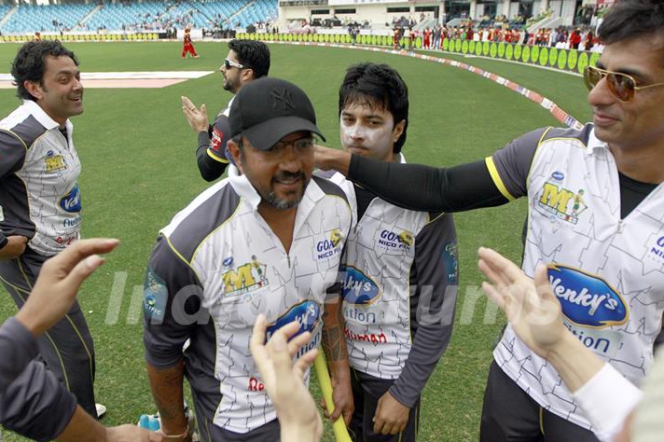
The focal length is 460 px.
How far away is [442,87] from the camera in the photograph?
659 inches

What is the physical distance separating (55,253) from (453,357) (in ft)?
10.8

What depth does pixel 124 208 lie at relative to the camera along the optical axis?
22.9 feet

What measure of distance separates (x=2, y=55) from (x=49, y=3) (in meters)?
52.3

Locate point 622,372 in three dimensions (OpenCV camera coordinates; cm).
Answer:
(124, 64, 196)

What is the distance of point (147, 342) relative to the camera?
82.8 inches

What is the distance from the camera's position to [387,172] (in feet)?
7.18

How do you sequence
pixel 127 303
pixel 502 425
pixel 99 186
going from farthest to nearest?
1. pixel 99 186
2. pixel 127 303
3. pixel 502 425

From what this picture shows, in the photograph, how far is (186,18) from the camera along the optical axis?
6191 centimetres

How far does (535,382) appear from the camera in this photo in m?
2.14

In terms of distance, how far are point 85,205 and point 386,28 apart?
49.8m

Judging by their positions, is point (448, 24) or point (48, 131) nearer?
point (48, 131)

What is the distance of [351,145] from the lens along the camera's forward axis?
2397 millimetres

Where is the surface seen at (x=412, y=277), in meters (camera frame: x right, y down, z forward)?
(0.41, 0.29, 2.35)

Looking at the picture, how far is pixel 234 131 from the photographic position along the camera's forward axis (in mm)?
1940

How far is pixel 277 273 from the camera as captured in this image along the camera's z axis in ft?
6.79

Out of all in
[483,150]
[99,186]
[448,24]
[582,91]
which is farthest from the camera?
[448,24]

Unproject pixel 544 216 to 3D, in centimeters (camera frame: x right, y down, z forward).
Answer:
(96, -2, 209)

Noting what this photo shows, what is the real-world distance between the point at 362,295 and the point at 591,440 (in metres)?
1.20

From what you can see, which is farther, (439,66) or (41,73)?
(439,66)

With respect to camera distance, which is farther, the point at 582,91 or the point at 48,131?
the point at 582,91

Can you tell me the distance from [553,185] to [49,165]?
3.18m

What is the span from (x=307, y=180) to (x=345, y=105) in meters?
0.60
